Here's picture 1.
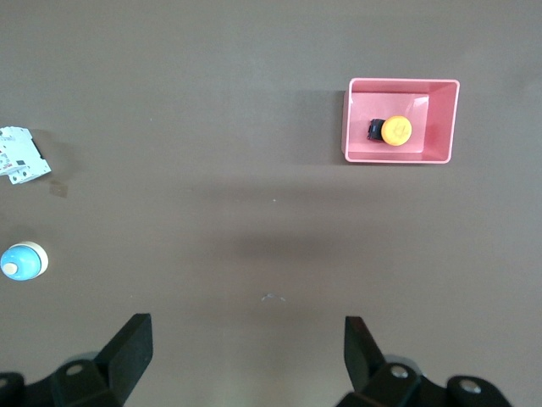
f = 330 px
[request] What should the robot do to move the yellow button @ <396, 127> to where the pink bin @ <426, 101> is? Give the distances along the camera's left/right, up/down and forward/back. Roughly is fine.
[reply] Right 7 cm, up 6 cm and forward 7 cm
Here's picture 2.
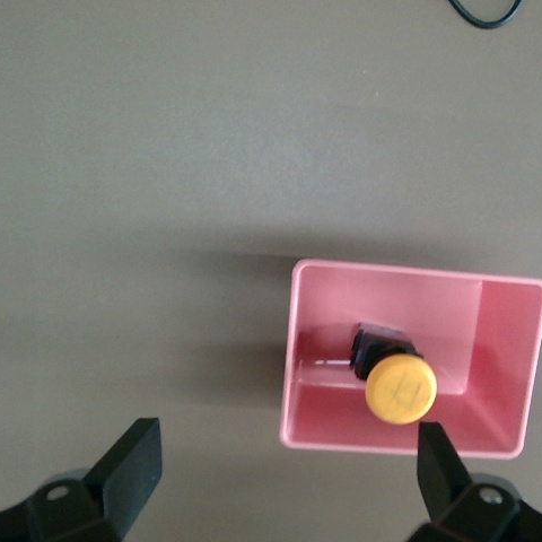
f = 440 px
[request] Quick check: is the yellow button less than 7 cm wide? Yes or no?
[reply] Yes
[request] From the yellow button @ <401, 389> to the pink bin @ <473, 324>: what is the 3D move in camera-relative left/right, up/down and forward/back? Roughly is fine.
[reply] Right 7 cm, up 2 cm and forward 8 cm
